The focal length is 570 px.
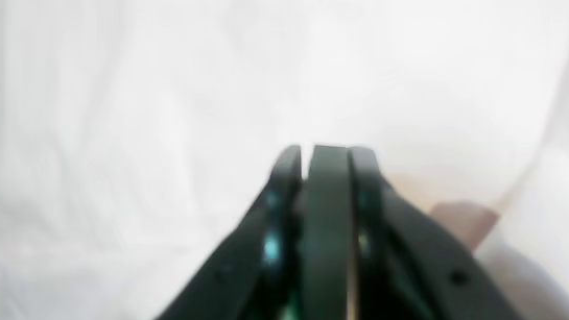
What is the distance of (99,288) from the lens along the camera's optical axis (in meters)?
0.254

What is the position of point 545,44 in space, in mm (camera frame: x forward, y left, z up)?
(137, -63, 28)

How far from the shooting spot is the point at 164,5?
8.66 inches

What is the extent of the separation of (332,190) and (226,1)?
0.120 metres

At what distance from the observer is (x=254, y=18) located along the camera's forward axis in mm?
194

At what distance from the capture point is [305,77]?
0.182 meters

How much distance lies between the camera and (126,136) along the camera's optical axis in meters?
0.238

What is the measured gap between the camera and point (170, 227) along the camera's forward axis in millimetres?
226

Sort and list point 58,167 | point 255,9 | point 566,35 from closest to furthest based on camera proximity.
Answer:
point 566,35 → point 255,9 → point 58,167

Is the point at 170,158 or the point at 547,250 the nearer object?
the point at 547,250

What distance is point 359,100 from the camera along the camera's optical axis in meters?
0.170

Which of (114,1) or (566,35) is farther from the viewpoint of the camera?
(114,1)

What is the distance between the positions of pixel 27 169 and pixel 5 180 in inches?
0.85

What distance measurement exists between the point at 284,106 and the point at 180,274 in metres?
0.081

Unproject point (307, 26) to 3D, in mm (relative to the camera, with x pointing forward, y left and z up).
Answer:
(181, -8, 40)

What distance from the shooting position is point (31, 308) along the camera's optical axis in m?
0.289

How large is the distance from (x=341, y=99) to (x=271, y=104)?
0.089 ft

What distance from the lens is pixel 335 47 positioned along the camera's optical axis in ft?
0.574

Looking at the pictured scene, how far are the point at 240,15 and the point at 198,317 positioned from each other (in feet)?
0.457

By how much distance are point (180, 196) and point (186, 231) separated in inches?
0.54

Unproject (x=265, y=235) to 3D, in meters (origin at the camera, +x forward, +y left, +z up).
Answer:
(0.091, 0.003, -0.012)

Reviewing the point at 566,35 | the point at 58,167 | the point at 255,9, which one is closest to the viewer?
the point at 566,35

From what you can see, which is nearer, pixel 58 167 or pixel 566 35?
pixel 566 35
